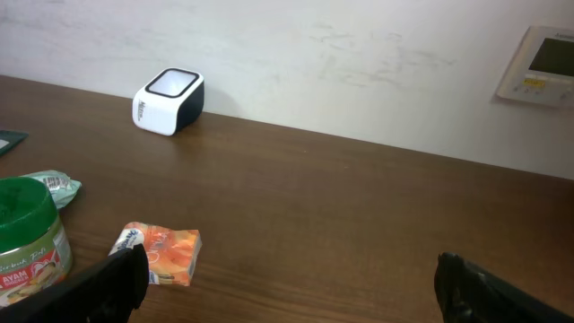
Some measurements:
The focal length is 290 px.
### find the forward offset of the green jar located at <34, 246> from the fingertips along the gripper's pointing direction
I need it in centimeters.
In the gripper's forward direction, the gap from the tips to the green jar located at <34, 246> measures 9.6 cm.

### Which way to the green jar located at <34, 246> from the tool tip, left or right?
With respect to the fingers, the green jar located at <34, 246> is located on the left.

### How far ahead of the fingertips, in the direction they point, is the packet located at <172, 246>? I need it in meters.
Only counting the approach direction, the packet located at <172, 246> is forward of the fingertip plane by 0.144 m.

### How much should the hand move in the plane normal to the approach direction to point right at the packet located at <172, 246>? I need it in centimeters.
To line the gripper up with the packet located at <172, 246> in its own frame, it should move 10.7 cm to the left and 11.8 cm down.

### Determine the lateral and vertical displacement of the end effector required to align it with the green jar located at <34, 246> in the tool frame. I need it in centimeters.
To line the gripper up with the green jar located at <34, 246> in its own frame, it should move 18.7 cm to the left and 7.6 cm down.

